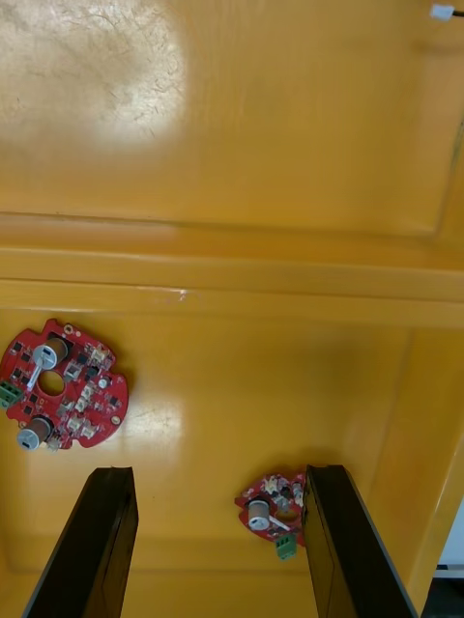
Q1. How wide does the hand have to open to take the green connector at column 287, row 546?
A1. 1.7 cm.

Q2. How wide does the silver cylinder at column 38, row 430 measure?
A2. 1.5 cm.

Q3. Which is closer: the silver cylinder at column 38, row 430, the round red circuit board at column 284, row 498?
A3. The silver cylinder.

